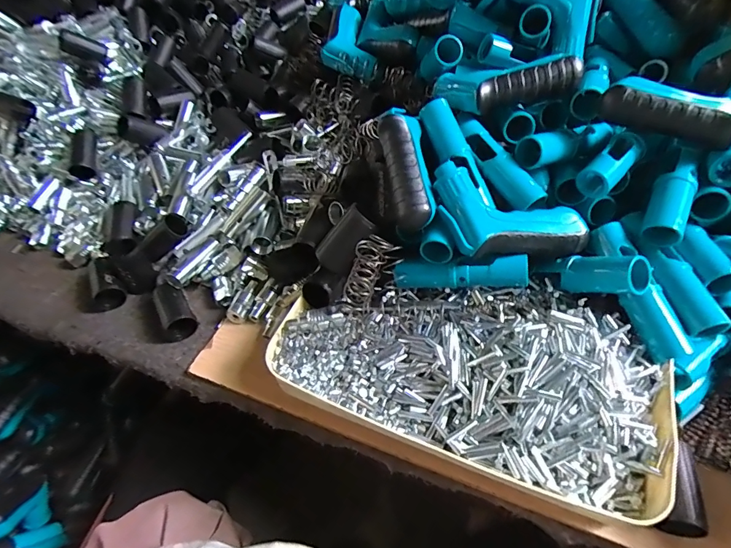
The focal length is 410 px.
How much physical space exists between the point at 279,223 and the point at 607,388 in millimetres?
370

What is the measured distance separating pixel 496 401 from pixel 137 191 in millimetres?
532

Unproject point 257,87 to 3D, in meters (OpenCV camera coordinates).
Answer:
(-0.157, -0.272, 0.597)

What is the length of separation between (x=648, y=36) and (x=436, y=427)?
1.543ft

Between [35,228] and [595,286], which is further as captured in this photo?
[35,228]

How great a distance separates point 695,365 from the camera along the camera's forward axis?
0.343 meters

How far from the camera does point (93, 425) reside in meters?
0.683

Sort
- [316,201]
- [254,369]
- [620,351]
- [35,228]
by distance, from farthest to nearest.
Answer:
[35,228] > [316,201] > [254,369] > [620,351]

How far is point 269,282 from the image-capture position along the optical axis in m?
0.466

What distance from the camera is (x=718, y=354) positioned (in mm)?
357

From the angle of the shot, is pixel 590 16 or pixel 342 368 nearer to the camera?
pixel 342 368

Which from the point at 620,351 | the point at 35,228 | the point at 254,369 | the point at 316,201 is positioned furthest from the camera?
the point at 35,228

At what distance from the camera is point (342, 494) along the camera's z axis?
32.44 inches

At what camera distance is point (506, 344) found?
341mm

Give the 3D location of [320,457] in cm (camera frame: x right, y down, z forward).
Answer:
(-8.7, 35.8, 79.7)

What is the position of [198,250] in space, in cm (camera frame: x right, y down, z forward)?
(-20.0, -2.8, 48.9)

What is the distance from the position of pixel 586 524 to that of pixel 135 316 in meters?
0.484

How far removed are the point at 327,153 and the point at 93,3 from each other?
0.543 metres

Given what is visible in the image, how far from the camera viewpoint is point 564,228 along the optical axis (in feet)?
1.162

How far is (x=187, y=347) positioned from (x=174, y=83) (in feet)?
1.443

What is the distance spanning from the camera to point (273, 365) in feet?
1.189

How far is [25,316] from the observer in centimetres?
49.9

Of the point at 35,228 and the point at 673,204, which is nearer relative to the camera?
the point at 673,204
